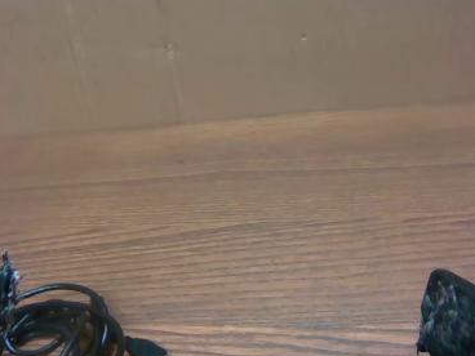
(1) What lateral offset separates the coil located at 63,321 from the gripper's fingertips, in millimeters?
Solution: Left: 119 millimeters
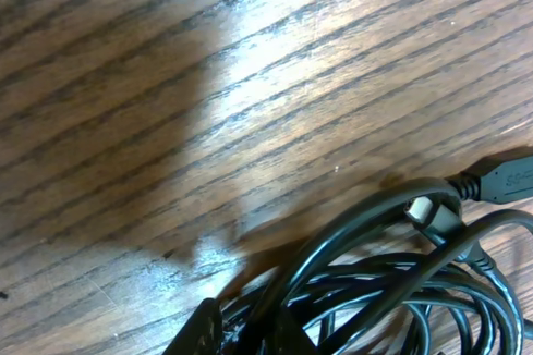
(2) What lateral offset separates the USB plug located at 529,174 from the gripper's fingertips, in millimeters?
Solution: Right: 99 millimeters
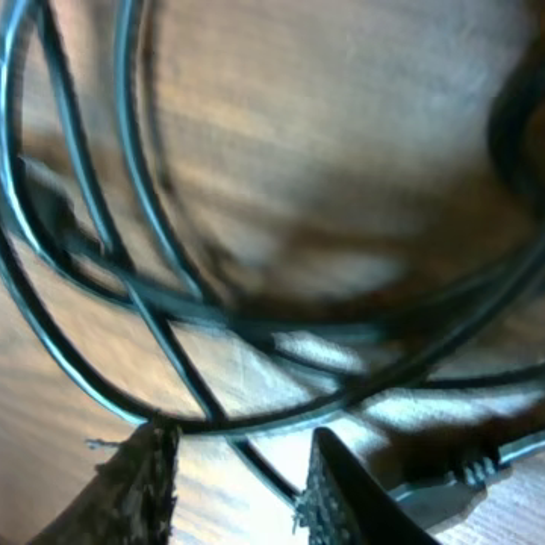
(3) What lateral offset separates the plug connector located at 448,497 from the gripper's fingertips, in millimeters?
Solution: Right: 44 millimeters
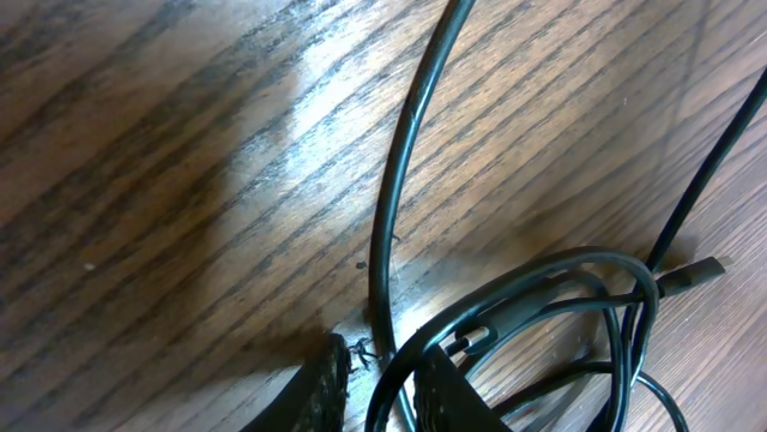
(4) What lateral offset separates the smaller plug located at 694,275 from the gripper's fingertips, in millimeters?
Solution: Right: 128 millimeters
